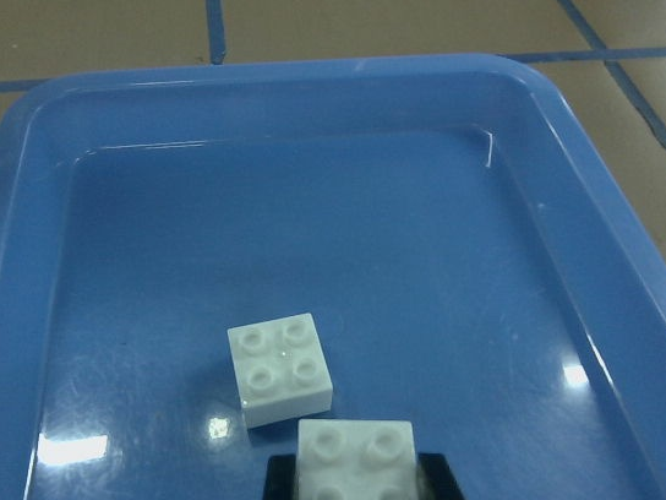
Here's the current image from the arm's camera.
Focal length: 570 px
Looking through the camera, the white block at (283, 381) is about eight inches away.
